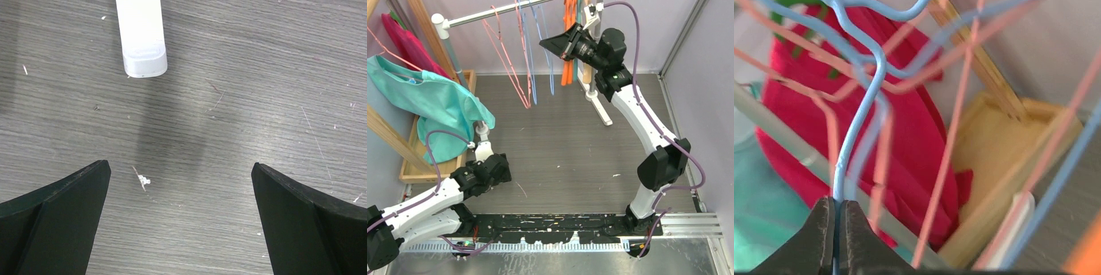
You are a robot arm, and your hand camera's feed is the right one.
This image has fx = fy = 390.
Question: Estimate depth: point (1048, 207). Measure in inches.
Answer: 25.4 inches or so.

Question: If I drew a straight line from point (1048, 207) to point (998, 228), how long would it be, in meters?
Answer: Around 0.088 meters.

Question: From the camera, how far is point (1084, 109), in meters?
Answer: Estimated at 0.722 meters.

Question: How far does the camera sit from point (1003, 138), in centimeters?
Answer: It's 80.5 centimeters away.

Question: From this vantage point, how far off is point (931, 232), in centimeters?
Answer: 64.9 centimeters from the camera.

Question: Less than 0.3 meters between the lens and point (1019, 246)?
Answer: no

